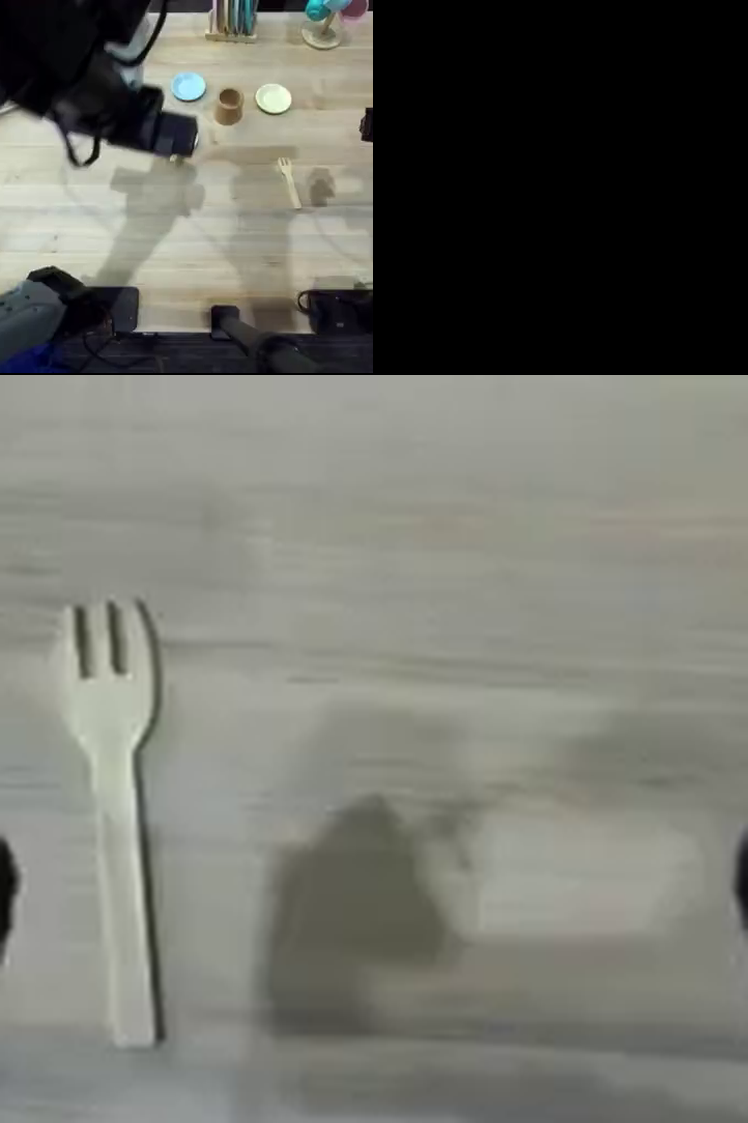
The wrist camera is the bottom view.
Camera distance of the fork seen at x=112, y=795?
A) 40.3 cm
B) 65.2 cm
A)

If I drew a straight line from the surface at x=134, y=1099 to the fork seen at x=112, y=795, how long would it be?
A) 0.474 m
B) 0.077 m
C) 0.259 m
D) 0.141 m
B)

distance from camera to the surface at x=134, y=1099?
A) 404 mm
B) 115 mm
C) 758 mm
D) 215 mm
A)

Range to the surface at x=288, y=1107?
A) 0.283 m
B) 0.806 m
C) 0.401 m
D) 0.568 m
C)

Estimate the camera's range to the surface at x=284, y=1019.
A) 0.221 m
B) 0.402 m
B)

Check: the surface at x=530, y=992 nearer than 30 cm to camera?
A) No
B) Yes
A)

